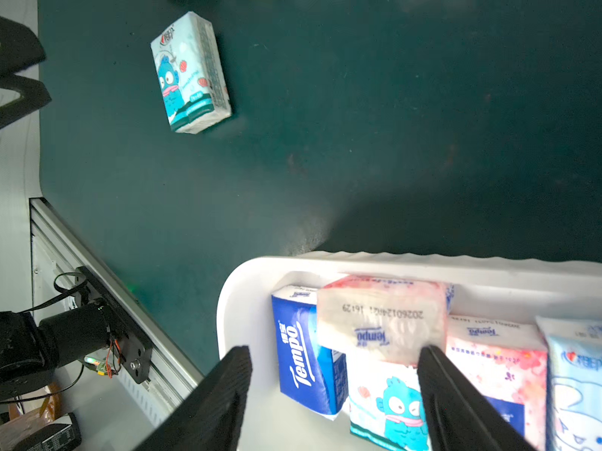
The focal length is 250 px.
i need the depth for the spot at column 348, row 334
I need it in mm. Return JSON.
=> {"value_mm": 112}
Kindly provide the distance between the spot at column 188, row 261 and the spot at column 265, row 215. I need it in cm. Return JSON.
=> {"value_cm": 12.1}
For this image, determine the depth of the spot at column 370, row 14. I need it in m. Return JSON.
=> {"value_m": 0.161}
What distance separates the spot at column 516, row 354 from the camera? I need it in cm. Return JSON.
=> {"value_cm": 11.2}
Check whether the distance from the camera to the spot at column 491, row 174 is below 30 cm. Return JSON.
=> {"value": true}
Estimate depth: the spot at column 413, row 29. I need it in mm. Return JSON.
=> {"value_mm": 149}
